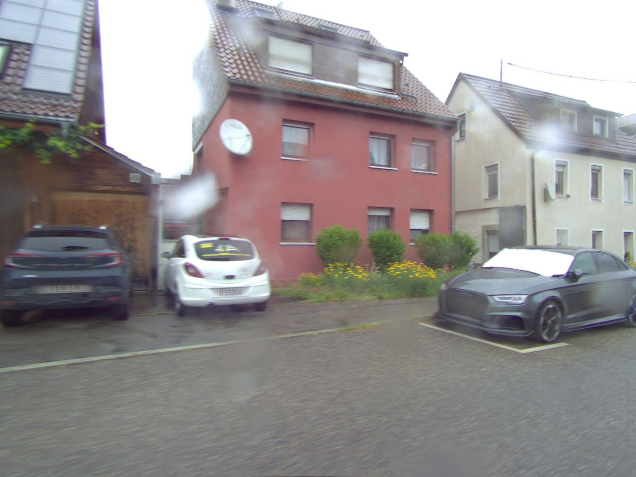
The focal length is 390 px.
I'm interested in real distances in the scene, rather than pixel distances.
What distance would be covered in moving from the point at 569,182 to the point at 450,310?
14209 millimetres

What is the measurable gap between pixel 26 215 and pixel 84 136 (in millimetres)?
2189

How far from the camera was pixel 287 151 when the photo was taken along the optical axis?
12.0 metres

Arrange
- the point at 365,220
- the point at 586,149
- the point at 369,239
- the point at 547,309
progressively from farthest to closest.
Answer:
the point at 586,149, the point at 365,220, the point at 369,239, the point at 547,309

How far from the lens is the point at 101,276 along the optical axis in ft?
19.5

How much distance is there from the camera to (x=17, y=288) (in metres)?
5.43

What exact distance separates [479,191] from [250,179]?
11359 mm

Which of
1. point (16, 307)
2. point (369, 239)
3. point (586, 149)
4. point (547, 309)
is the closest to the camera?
point (16, 307)

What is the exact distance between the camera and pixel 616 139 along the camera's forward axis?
65.4ft

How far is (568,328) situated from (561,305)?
2.08 ft

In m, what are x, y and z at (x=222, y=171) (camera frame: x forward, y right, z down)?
(11.15, -2.73, -1.85)

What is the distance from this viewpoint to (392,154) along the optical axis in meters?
13.3

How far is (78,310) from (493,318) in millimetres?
6312

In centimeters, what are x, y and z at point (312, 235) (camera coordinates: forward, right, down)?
(1123, -17, -7)

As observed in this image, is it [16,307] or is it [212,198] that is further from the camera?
[212,198]

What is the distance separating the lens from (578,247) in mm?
17389

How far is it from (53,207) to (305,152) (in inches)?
271

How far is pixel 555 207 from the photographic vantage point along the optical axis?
54.9 ft

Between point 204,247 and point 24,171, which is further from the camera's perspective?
point 24,171

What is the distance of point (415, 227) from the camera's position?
14.1 meters

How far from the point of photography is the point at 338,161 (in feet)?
40.4

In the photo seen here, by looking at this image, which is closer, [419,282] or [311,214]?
[419,282]

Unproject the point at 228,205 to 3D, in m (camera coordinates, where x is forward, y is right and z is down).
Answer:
(10.80, -2.48, -0.88)
